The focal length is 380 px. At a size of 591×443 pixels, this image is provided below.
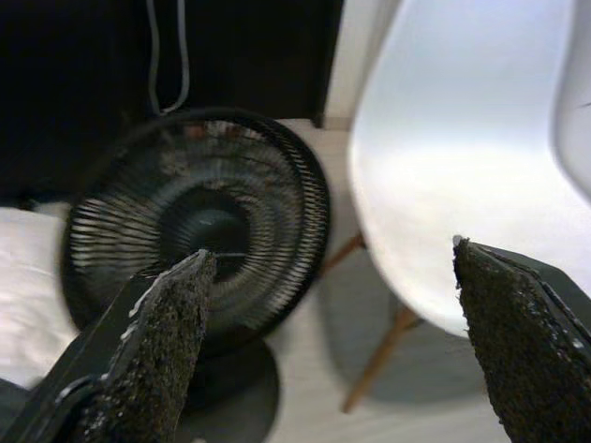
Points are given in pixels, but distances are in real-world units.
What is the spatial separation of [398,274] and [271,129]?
0.822 ft

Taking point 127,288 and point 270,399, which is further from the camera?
point 270,399

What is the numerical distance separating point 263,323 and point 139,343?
512 millimetres

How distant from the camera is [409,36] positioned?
624 mm

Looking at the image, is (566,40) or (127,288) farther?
(566,40)

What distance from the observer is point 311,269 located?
0.565m

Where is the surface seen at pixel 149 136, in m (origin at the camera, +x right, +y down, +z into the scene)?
(-0.147, -0.086, 0.384)

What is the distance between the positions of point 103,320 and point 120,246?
38.6 cm

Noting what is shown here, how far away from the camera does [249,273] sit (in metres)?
0.524

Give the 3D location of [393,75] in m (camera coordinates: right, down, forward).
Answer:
(0.167, -0.248, 0.646)

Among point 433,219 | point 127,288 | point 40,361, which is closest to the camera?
point 127,288

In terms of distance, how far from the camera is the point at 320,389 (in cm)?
83.2

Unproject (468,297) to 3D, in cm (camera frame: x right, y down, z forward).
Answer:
(4.5, 2.0, 9.8)

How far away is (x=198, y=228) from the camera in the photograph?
0.453m

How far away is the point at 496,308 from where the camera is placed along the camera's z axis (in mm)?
83

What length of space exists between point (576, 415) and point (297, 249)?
0.487m

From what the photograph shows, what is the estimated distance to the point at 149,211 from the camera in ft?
1.395

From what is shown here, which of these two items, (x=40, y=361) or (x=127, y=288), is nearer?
(x=127, y=288)

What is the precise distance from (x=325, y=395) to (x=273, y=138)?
608mm

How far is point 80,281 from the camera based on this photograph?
0.404 metres

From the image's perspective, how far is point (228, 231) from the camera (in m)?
0.474

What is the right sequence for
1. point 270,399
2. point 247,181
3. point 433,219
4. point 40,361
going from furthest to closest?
1. point 270,399
2. point 433,219
3. point 247,181
4. point 40,361
